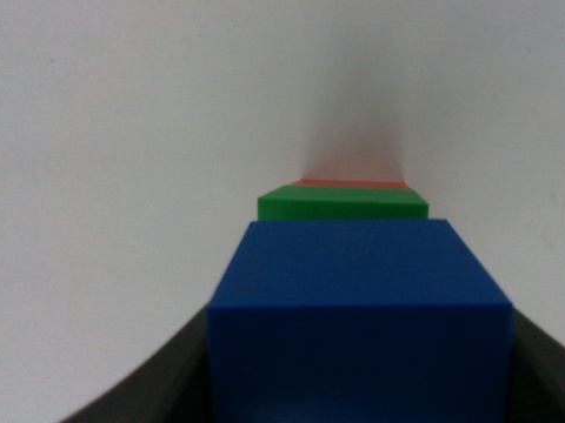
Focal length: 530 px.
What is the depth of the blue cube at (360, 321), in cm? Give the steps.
Real size: about 5.6 cm
Opposite edges: (207, 321), (512, 321)
Size in pixels = 512 - 207 = 305 px
Depth = focal length * real size / size in pixels = 530 * 5.6 / 305 = 9.7 cm
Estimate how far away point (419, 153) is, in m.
0.243
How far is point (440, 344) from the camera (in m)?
0.100
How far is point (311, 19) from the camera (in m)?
0.236
